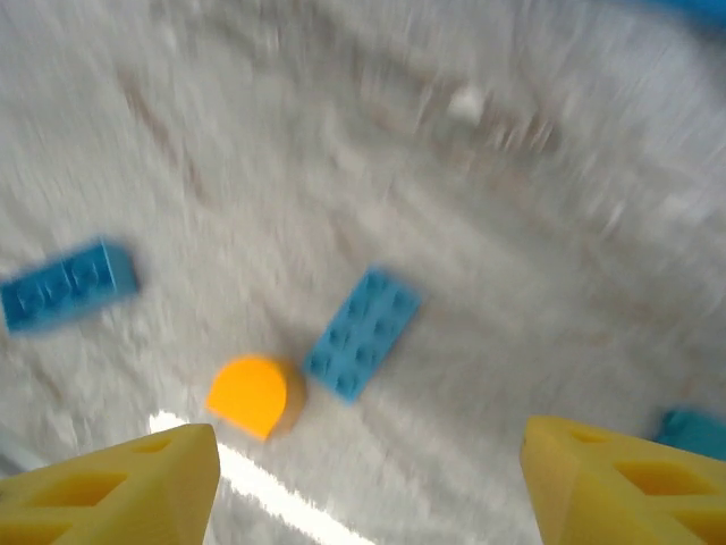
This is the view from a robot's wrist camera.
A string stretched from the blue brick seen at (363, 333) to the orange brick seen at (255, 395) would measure 6.0 cm.
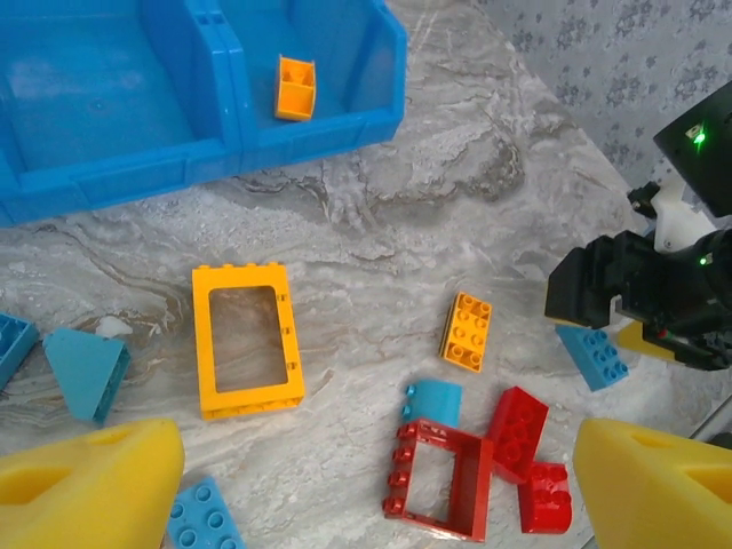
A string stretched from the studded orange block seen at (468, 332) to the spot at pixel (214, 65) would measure 26.8 cm.
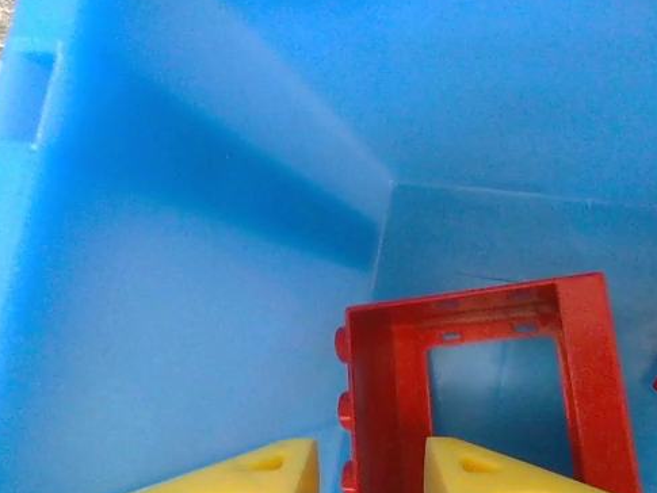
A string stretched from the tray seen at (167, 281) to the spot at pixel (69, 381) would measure 2.0 cm.
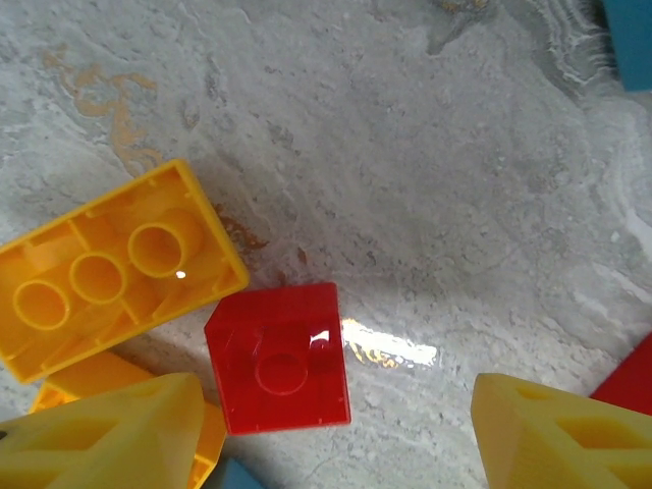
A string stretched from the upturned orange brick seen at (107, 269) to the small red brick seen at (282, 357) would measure 4.6 cm.
